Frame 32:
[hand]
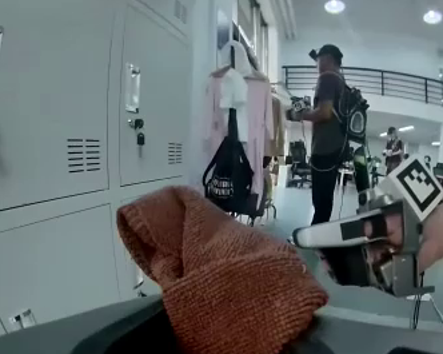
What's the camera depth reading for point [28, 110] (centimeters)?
20.0
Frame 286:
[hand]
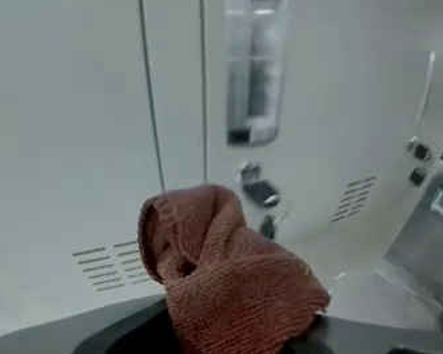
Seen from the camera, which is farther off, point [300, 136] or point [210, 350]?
point [300, 136]
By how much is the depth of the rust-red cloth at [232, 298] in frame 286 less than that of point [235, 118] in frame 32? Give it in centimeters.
123.2
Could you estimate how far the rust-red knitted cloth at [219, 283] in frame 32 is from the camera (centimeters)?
6.5
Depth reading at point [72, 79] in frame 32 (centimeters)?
25.9
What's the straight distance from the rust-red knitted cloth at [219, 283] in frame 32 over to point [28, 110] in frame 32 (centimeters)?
32.5
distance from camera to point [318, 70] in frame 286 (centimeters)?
44.4
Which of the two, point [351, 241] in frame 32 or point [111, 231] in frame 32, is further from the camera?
point [111, 231] in frame 32
